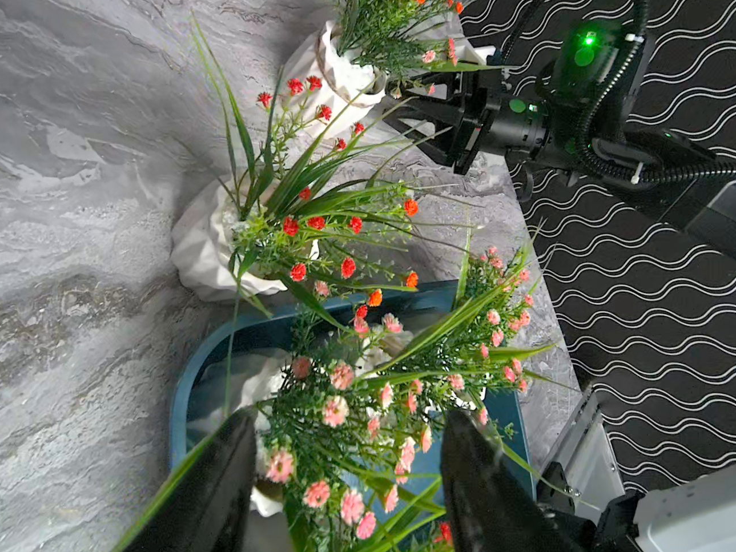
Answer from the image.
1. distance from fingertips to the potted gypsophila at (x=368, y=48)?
About 31.9 cm straight-line.
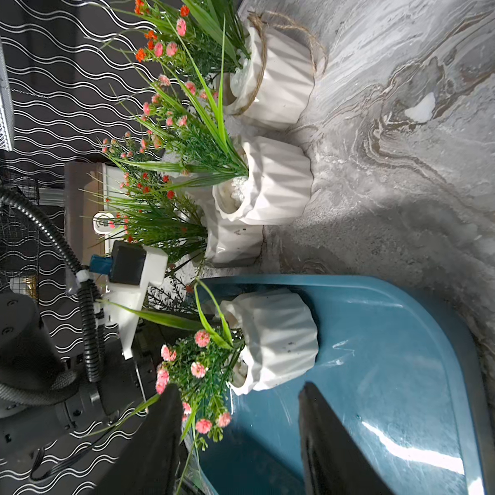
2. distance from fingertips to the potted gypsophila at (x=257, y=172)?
About 20.4 cm straight-line.
